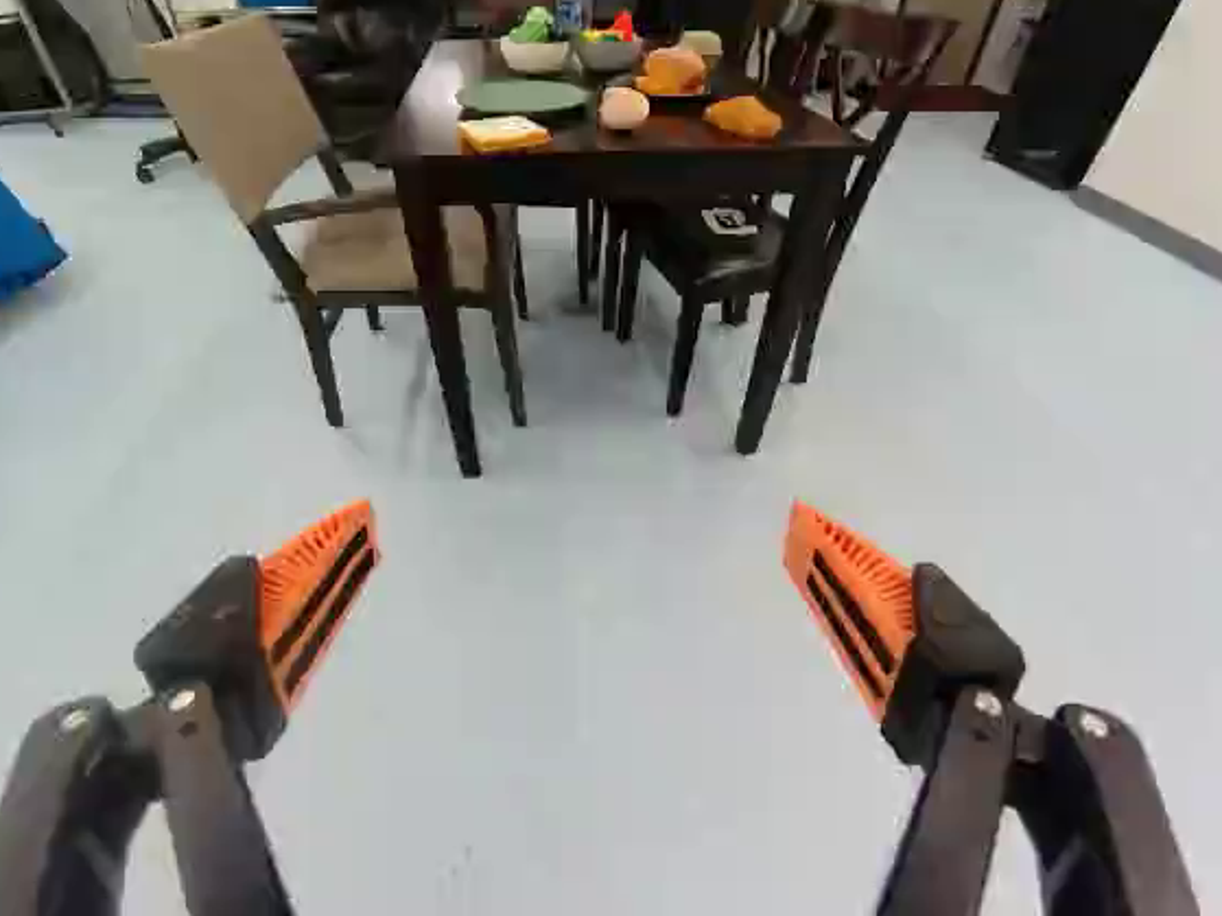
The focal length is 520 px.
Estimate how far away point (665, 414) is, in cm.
141.3
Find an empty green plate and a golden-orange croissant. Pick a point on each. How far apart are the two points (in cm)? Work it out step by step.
Empty green plate: at (521, 97), depth ~ 97.3 cm
Golden-orange croissant: at (746, 121), depth ~ 83.1 cm
Difference across the image ~ 39.8 cm
Depth difference = 97.3 - 83.1 = 14.2 cm
Total distance = sqrt(difference across the image**2 + depth difference**2) = sqrt(39.8**2 + 14.2**2) = 42.3 cm
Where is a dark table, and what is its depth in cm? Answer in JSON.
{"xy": [628, 154], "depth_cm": 78.8}
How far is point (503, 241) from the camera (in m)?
1.041
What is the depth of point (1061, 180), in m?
2.774
